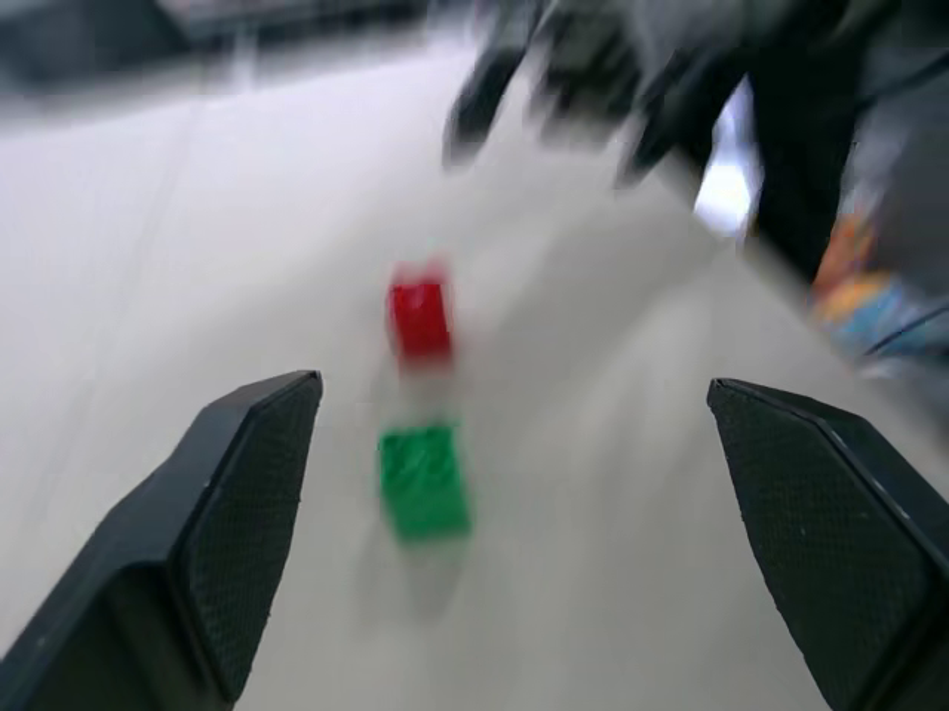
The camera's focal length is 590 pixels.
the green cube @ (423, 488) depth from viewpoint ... 22.2 cm
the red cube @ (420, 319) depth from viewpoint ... 31.3 cm
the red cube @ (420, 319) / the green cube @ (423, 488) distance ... 11.6 cm
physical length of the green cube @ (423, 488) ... 4.6 cm
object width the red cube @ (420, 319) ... 3.1 cm
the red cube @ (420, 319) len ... 4.8 cm
